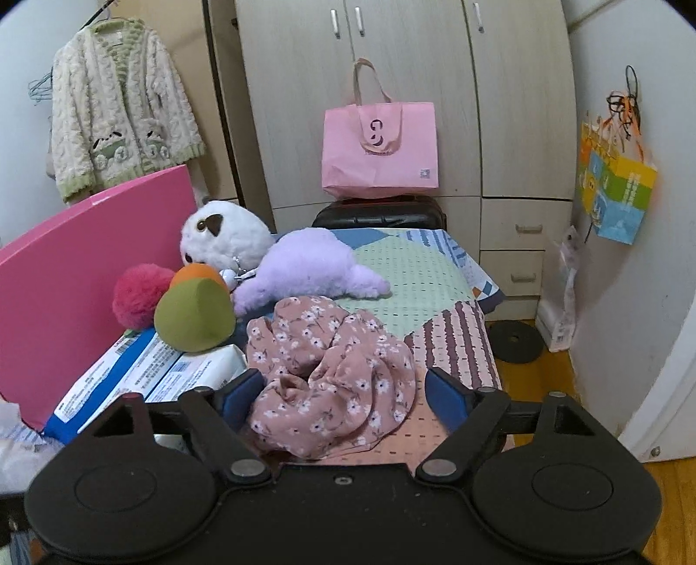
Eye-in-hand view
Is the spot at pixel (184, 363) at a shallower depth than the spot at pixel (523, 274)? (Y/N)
Y
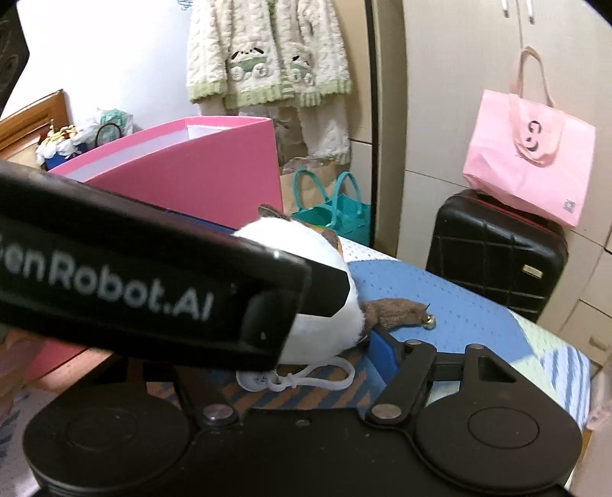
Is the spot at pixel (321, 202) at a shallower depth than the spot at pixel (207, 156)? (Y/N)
N
